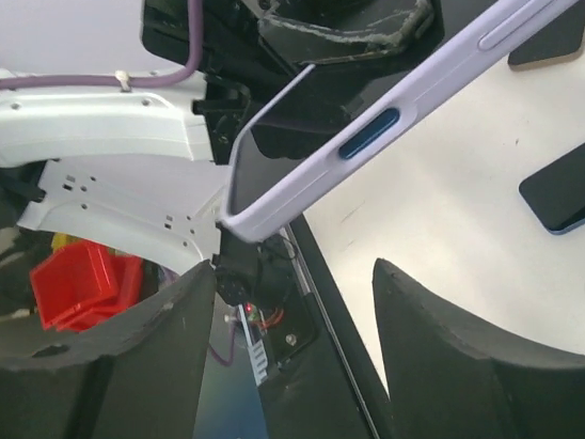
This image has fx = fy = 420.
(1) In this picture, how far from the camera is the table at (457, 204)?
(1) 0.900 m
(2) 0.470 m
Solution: 2
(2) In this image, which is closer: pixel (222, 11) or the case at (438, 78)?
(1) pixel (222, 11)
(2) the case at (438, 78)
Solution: 2
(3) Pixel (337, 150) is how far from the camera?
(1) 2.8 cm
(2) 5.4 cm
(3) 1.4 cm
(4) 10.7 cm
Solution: 4
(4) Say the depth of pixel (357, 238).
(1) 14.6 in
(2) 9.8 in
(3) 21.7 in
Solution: 3
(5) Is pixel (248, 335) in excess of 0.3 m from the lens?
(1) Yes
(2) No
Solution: 1
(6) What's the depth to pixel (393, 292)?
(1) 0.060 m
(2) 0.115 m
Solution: 2
